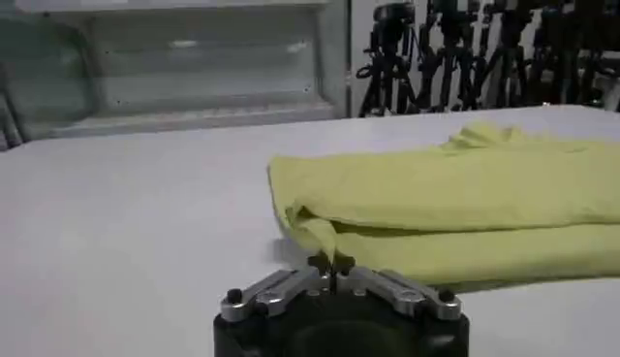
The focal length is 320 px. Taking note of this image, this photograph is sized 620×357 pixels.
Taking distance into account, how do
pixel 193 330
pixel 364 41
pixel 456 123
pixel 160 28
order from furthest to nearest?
pixel 364 41 → pixel 160 28 → pixel 456 123 → pixel 193 330

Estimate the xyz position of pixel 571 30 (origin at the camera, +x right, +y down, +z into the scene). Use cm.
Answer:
(109.2, -63.8, 133.4)

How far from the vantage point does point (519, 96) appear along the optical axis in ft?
4.432

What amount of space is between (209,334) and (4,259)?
213 mm

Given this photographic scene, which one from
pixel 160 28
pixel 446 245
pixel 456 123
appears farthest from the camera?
pixel 160 28

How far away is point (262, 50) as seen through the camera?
135.4 centimetres

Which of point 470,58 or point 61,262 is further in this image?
point 470,58

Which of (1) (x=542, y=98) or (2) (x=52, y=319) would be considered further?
(1) (x=542, y=98)

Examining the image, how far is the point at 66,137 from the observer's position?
3.317 feet

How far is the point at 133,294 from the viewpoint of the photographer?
224 mm

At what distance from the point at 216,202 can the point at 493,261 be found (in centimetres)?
26.8

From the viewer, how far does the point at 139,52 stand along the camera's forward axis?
127.8cm

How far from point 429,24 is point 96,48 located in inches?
50.86

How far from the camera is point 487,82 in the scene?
1465 millimetres

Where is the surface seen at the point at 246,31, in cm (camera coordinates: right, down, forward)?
(-26.6, -62.3, 131.5)

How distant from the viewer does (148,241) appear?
0.286m

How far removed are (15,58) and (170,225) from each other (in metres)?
0.996

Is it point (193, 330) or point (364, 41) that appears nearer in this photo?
point (193, 330)

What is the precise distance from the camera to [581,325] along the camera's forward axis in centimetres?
18.7

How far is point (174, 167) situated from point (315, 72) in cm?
107.5

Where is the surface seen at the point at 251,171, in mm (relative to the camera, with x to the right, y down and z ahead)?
(-81, -16, 436)

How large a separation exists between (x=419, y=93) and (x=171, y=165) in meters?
1.122

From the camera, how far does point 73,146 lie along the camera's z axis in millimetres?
582
